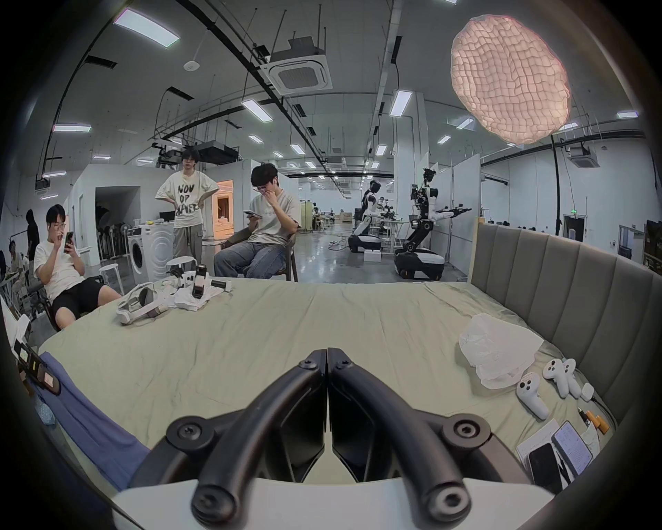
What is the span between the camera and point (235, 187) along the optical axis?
255.62 inches

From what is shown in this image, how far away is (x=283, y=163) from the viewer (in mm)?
7330

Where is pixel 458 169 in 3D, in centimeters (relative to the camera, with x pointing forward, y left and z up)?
(250.4, -206.4, 155.2)

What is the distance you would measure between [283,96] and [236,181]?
12.807 feet

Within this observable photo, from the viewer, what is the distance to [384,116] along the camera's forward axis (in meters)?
5.167

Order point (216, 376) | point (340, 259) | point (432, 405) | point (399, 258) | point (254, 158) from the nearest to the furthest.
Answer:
point (432, 405), point (216, 376), point (399, 258), point (340, 259), point (254, 158)

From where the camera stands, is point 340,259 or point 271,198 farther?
point 340,259

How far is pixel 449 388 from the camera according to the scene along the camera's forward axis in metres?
0.335

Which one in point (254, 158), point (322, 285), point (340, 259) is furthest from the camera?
point (254, 158)

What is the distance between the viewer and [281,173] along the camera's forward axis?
23.255 ft

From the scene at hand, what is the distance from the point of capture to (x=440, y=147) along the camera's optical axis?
5.710 meters

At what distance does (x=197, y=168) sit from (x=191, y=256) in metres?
6.590

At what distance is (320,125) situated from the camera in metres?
6.256

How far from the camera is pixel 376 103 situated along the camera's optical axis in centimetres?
421.1

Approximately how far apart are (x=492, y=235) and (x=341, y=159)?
757.4 cm

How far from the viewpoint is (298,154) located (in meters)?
7.032

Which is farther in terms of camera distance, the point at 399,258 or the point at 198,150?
the point at 198,150

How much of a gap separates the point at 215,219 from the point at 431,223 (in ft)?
24.244

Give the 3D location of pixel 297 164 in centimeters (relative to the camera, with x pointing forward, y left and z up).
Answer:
(736.9, 141.5, 417.6)

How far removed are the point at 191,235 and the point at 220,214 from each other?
606.8 cm

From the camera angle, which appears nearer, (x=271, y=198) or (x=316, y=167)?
(x=271, y=198)

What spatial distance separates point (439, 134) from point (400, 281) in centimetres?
643.2

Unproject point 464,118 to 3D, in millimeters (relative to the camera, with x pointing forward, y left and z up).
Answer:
(4508, -4706, 5185)
